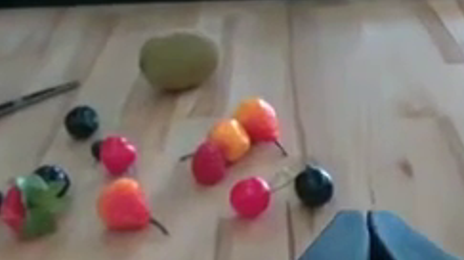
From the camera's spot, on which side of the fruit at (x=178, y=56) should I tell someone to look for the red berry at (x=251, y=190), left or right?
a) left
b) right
b
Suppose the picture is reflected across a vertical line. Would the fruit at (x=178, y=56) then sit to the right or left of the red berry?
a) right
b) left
a
